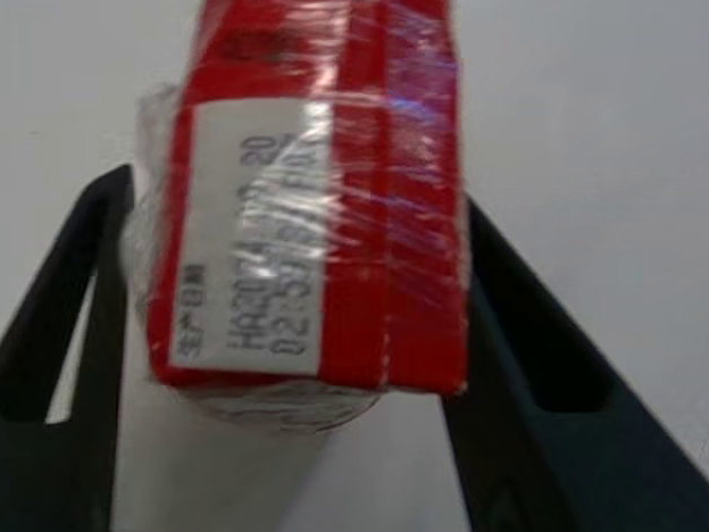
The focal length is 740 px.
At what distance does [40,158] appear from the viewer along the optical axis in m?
0.15

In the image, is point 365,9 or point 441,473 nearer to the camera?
point 365,9

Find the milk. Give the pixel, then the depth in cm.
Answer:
(315,179), 8.1 cm

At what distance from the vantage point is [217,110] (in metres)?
0.08

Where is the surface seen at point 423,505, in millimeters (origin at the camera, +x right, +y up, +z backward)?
(13, -47, -152)

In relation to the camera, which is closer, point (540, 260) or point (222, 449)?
point (222, 449)

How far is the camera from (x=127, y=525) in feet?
0.46

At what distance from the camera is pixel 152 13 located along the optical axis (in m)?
0.16

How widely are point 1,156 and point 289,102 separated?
0.10 m

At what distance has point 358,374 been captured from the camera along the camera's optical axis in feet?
0.25

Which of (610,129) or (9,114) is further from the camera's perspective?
(610,129)

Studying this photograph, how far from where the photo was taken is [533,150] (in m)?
0.17

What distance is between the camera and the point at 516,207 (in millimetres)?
169

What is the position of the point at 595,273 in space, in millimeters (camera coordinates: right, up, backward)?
(50, -1, -169)

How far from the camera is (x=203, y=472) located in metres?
0.14

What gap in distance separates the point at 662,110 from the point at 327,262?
129 mm

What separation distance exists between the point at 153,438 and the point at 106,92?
0.252 ft

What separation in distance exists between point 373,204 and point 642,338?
105 mm
